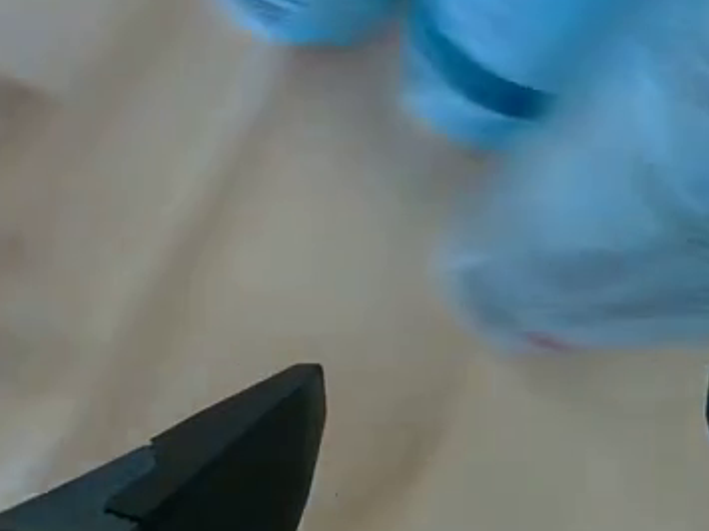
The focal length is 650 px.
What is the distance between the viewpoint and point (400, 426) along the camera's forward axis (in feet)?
0.580

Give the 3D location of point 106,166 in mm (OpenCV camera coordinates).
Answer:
(-63, -26, 182)

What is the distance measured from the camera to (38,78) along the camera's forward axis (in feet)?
0.604

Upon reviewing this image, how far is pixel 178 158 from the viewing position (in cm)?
18.4

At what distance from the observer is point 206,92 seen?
0.187 metres

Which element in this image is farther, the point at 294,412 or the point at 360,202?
the point at 360,202

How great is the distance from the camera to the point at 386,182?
0.612ft

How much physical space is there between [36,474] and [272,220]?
84 mm

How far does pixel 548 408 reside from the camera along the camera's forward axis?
180 millimetres

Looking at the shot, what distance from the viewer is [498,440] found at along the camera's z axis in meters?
0.178

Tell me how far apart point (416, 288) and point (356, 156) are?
0.041 metres

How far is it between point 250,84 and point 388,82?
0.126 ft

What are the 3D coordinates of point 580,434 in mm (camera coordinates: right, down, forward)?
(66, 49, 180)

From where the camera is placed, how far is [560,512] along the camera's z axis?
0.578 ft

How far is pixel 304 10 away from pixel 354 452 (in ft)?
0.381

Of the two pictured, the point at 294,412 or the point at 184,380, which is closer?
the point at 294,412

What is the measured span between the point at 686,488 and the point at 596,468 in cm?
3.0

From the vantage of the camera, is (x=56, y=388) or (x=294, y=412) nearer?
(x=294, y=412)

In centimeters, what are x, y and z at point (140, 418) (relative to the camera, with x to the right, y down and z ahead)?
(-5.3, 3.9, 17.3)

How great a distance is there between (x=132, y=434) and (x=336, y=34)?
0.386 feet

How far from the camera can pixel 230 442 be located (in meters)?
0.078
